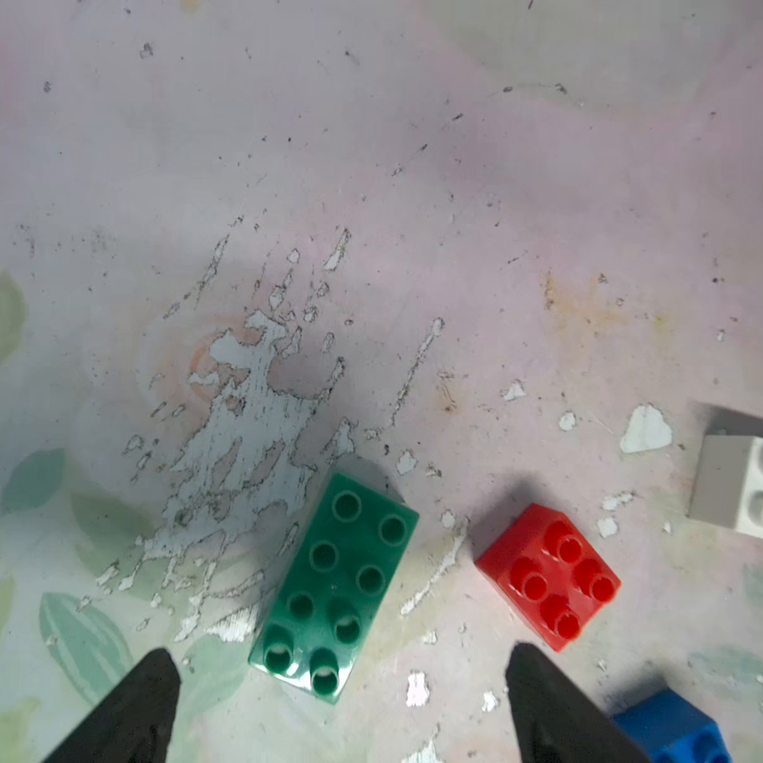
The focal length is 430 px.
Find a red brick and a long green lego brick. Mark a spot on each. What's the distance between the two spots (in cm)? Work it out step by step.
Red brick: pixel (547, 575), depth ≈ 14.1 cm
Long green lego brick: pixel (333, 585), depth ≈ 13.5 cm
Difference across the image ≈ 7.0 cm
Depth difference = 14.1 - 13.5 = 0.6 cm
Distance = √(difference across the image² + depth difference²) = √(7.0² + 0.6²) = 7.0 cm
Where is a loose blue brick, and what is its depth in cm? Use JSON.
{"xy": [669, 729], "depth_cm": 14.8}
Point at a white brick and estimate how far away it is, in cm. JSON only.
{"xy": [761, 493], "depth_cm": 14.6}
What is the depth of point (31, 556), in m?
0.148
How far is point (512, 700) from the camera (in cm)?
9.1
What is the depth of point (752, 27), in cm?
17.0
